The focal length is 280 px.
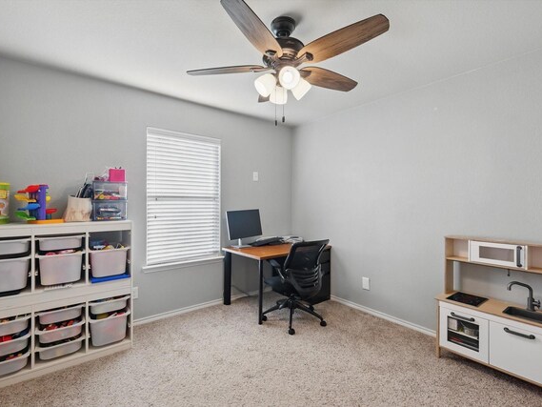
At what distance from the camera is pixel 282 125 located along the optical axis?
4.24 meters

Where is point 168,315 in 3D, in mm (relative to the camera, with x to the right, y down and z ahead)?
(-1165, 1260, 3162)

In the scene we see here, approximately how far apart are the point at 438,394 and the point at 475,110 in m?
2.30

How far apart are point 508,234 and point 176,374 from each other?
286 cm

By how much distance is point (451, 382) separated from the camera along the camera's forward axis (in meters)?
2.09

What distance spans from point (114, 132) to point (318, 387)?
2.90 metres

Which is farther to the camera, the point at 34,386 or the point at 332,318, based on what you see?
the point at 332,318

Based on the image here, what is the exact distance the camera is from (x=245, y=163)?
12.7ft

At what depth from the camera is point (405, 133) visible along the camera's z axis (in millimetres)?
3019

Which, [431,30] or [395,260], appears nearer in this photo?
[431,30]

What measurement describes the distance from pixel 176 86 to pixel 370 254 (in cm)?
283

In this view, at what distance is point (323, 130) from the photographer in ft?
12.8

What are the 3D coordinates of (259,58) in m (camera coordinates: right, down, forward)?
(-0.10, -1.19, 2.31)

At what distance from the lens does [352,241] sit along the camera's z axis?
3.54m

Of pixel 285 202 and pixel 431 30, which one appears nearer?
pixel 431 30

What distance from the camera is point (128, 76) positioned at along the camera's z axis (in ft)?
8.64

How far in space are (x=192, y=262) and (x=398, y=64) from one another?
2.92 metres

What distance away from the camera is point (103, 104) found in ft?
8.98

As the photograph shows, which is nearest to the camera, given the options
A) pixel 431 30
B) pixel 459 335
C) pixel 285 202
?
pixel 431 30

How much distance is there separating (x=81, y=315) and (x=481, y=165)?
3645 millimetres

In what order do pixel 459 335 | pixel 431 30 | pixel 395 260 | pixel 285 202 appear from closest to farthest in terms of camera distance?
pixel 431 30
pixel 459 335
pixel 395 260
pixel 285 202

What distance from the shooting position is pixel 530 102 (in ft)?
7.37

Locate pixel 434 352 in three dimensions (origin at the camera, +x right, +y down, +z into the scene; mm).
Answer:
(1424, 1293, 2486)
